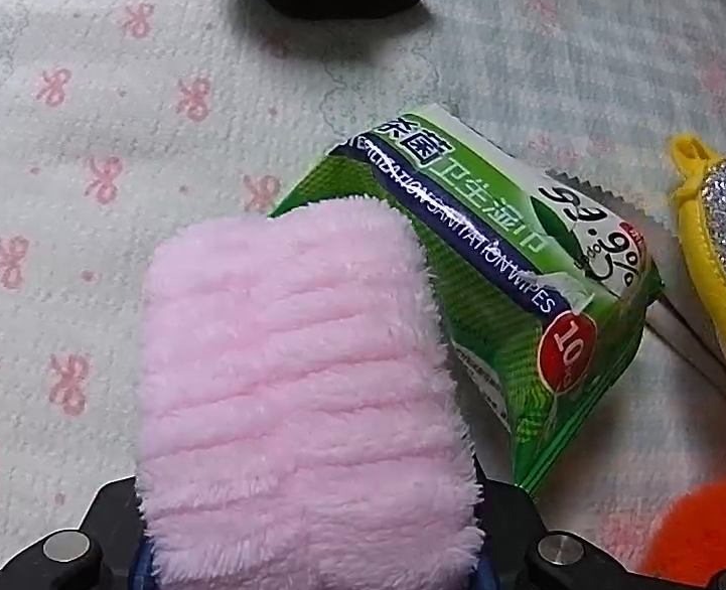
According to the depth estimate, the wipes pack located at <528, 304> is 4.5 inches from the camera.
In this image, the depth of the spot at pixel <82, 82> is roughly 7.0 inches.
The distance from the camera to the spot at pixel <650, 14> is 9.4 inches.
